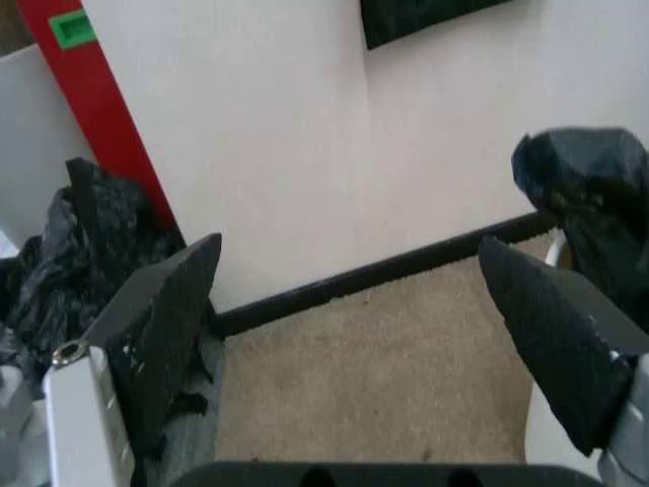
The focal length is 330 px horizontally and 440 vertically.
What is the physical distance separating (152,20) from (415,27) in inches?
15.59

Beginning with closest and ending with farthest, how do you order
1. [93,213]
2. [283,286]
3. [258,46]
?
[258,46] < [93,213] < [283,286]

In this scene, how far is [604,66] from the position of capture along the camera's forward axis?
2.002 ft

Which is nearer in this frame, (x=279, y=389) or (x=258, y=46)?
(x=258, y=46)

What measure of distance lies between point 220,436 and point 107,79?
556 mm

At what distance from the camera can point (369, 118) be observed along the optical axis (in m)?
0.596

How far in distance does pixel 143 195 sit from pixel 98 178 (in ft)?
0.262

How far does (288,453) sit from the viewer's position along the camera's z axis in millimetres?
586

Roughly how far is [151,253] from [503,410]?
690mm

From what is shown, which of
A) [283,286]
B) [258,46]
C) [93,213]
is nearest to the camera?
[258,46]

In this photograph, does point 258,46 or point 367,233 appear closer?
point 258,46

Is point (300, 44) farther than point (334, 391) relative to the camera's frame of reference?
No

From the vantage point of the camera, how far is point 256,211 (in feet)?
2.138

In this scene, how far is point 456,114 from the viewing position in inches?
24.23

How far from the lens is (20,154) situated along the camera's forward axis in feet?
2.245

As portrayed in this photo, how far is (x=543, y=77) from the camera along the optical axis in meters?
0.605

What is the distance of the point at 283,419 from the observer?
63.0 cm

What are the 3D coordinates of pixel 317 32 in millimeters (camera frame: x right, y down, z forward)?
(-7, -249, 518)

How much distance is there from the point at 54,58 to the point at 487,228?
2.999 ft

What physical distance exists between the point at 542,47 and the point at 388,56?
0.280 meters

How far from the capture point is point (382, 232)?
0.722m

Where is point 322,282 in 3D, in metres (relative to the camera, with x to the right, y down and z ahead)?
(0.002, 0.068, 0.762)

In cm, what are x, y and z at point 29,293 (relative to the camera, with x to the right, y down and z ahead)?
(-47.5, 6.2, 52.9)
